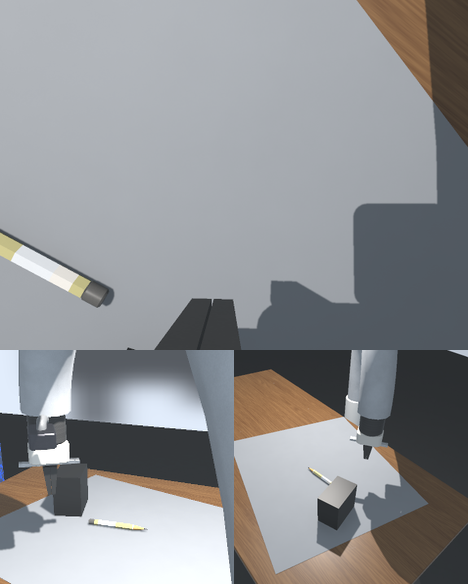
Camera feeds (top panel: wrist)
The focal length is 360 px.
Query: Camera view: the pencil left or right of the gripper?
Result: left
